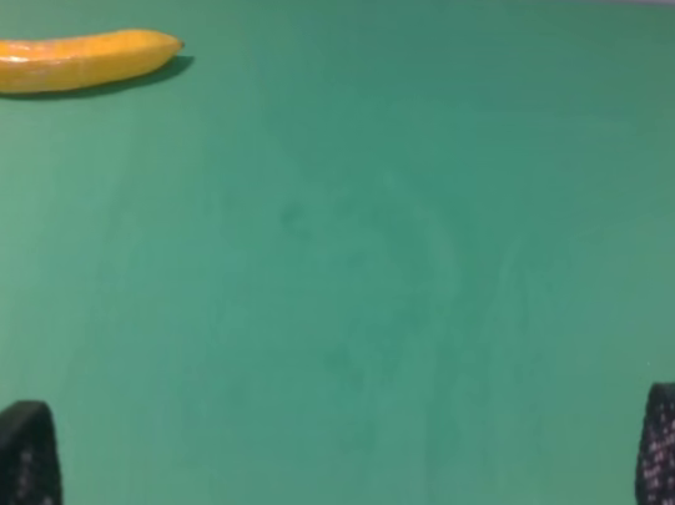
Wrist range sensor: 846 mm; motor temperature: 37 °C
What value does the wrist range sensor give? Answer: The wrist range sensor reads 846 mm.
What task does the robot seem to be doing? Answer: It may be getting ready to pick something up, as the gripper is open and empty.
How far into the scene is the banana at pixel (49, 60), counting from the camera? Reply in plain English. Answer: The camera sees the banana at pixel (49, 60) at a depth of 53.4 centimeters.
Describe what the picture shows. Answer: A yellow-orange, banana-like object lies on a plain green surface, with two dark gripper fingertips showing at the lower corners.
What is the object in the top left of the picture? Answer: A yellow-orange banana-like object
